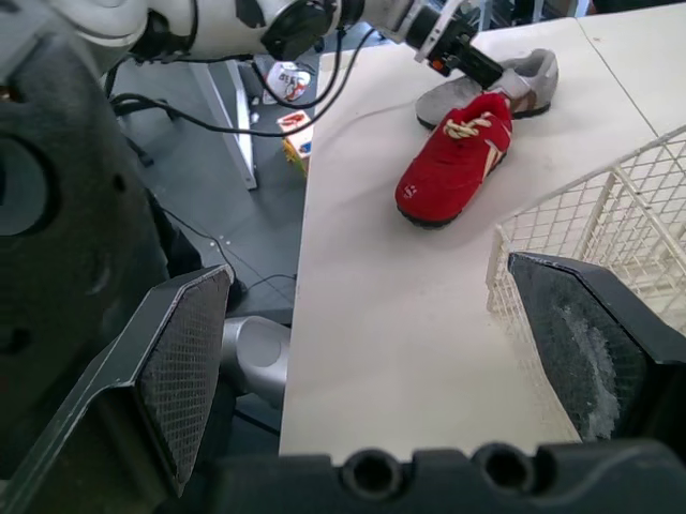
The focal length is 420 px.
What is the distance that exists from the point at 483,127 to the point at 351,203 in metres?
0.153

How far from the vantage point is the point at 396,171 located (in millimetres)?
473

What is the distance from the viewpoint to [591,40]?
0.576m

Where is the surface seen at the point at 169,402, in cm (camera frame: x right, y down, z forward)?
(-2.9, 2.4, 6.8)

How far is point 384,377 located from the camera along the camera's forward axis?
1.088ft

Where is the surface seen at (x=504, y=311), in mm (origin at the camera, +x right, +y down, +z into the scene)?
(131, 45, 350)

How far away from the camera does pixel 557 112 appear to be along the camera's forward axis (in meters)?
0.491

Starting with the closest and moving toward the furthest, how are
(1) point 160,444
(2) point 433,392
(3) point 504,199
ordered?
(1) point 160,444, (2) point 433,392, (3) point 504,199

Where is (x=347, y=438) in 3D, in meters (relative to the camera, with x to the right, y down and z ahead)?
(0.000, 0.134, 0.307)

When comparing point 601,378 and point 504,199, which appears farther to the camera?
point 504,199

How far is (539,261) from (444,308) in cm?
27.6

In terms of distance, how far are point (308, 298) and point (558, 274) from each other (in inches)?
12.60

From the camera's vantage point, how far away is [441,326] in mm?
351

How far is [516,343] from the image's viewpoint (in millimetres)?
332

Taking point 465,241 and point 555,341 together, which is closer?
point 555,341

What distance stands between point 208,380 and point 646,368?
3.02 inches

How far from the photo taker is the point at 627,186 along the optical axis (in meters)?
0.233

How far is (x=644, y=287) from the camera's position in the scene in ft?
1.121

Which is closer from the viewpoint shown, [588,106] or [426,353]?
[426,353]

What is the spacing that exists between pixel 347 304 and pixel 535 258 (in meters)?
0.290

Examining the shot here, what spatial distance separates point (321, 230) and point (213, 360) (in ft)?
1.157

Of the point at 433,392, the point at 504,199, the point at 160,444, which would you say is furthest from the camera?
the point at 504,199

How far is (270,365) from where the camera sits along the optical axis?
0.508 m
